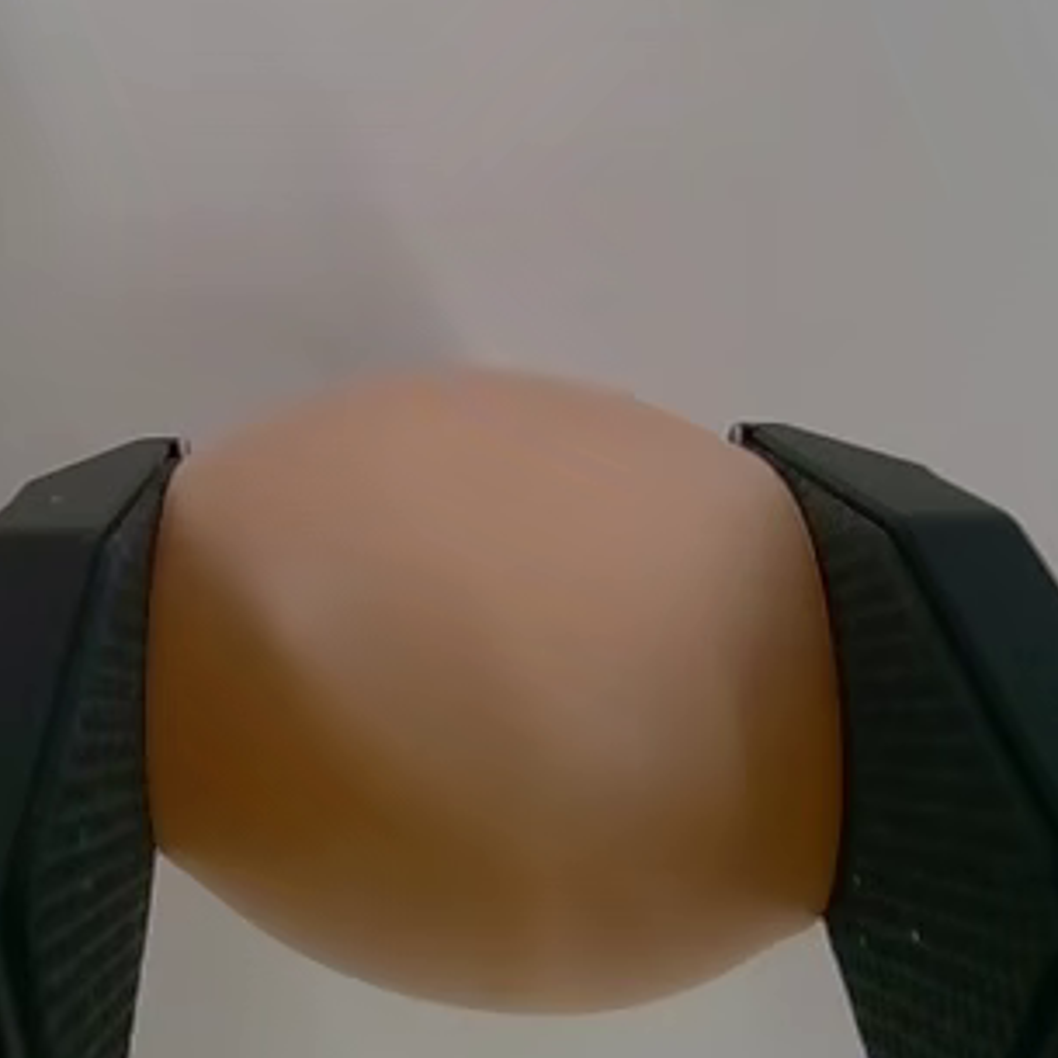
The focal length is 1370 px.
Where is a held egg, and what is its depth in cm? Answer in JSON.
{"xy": [490, 685], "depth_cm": 7.6}
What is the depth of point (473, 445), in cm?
8.4
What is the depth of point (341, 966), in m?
0.081
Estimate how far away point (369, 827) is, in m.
0.076
